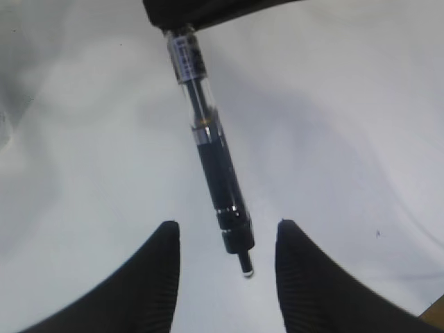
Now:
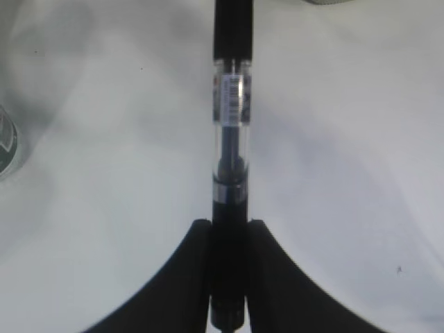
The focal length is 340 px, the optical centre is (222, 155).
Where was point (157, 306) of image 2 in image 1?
on the gripper
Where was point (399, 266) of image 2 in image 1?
[377, 230]
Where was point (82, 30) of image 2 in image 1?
[60, 8]
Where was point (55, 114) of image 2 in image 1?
[36, 91]
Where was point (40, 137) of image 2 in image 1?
[22, 113]
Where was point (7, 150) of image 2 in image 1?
out of view
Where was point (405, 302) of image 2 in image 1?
[383, 263]
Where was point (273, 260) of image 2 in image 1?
on the gripper
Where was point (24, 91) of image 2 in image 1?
[5, 70]
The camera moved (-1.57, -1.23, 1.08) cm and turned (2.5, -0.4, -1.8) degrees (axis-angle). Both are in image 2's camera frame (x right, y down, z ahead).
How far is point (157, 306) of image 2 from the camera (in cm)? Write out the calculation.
Same point in image 1: it moves with the camera, so can't triangulate
Depth: about 7.0 cm
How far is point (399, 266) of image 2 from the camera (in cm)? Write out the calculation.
Same point in image 1: (377, 230)
Lens distortion: small
Corrected for the turn = (377, 230) rotated by (-2.5, 0.4, 1.8) degrees = (379, 251)
Disparity in x = 379 - 399 = -20 px
Pixels from centre = 379 - 222 = 157 px
Depth = (focal length * move right - pixels from centre * move ahead) / disparity = (340 * (-1.57) - 157 * 1.08) / (-20) = (-533.8 - 169.56) / (-20) = -703.36 / (-20) = 35.2 cm
